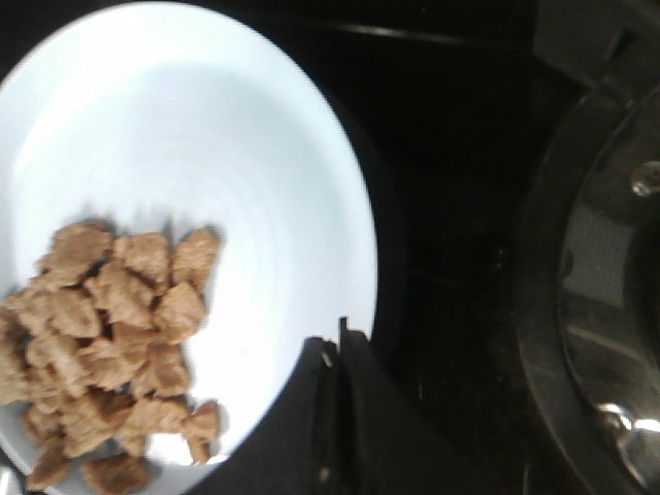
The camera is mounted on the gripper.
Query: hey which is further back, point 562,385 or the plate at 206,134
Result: the plate at 206,134
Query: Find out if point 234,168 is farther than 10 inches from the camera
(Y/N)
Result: N
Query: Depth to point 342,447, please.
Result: about 3.3 inches
